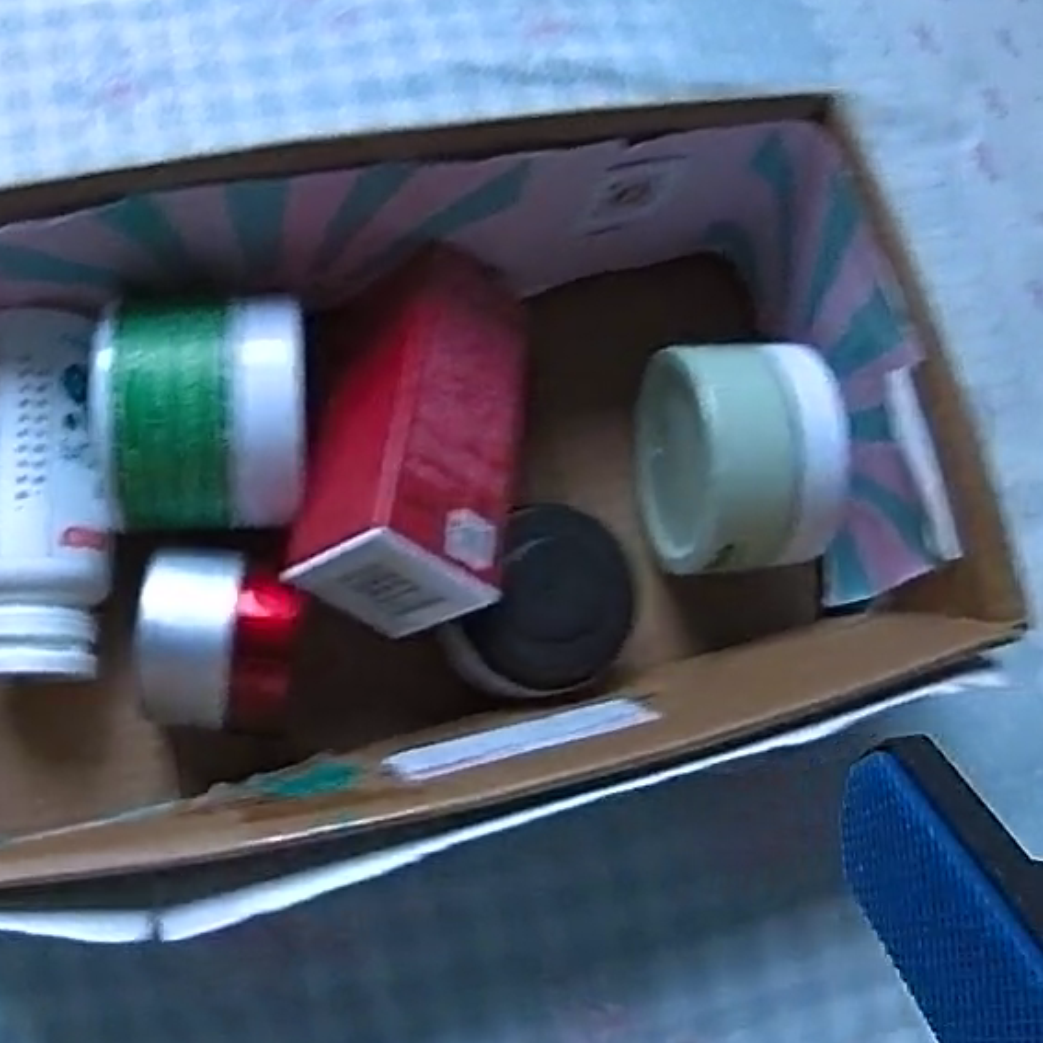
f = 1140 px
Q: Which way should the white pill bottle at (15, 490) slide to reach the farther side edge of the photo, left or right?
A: Right
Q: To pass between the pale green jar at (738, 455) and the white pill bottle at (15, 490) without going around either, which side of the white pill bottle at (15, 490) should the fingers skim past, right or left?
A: Right
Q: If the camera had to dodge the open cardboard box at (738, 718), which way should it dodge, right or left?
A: Left
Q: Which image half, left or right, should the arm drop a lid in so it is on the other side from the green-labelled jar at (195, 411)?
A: Right
